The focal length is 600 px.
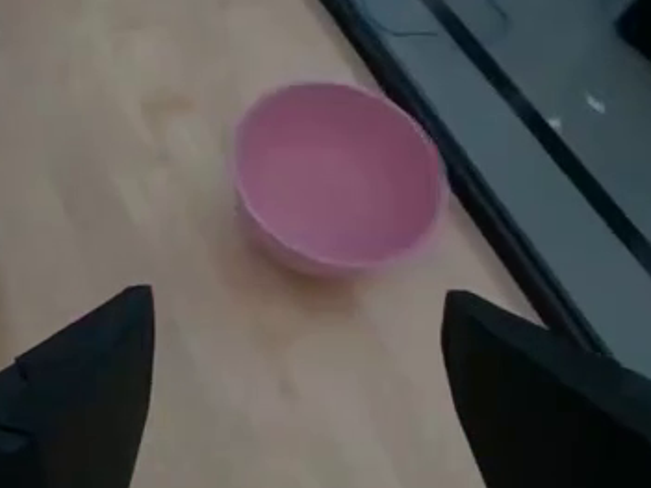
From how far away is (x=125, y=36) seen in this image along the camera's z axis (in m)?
0.50

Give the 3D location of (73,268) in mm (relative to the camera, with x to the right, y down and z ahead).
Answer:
(-174, 17, 396)

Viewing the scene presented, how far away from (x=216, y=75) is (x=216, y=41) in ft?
0.13

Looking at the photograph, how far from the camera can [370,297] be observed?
0.46 meters

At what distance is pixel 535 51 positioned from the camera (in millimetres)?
1865

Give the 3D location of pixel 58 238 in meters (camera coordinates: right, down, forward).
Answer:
(-0.188, -0.004, 0.402)

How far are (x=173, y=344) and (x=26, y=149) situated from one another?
187 millimetres

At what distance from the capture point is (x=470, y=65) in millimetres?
1753

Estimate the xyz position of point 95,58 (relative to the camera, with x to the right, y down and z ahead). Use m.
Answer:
(-0.195, -0.158, 0.482)

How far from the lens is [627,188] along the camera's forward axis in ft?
5.59

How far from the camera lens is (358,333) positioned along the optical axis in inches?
17.38

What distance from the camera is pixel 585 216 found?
161.3 cm

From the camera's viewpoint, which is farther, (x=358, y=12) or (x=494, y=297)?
(x=358, y=12)

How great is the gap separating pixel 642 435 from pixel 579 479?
0.01 meters

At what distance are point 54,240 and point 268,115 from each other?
0.18 m

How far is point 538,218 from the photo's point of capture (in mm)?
1563

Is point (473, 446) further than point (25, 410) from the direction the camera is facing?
Yes

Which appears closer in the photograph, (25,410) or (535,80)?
(25,410)

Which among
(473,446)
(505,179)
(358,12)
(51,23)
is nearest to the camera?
(473,446)

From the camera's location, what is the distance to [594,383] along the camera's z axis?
0.08 meters

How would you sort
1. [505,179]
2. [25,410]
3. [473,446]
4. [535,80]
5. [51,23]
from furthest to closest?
[535,80] → [505,179] → [51,23] → [473,446] → [25,410]

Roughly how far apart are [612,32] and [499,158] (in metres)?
0.76

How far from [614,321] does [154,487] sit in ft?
4.46
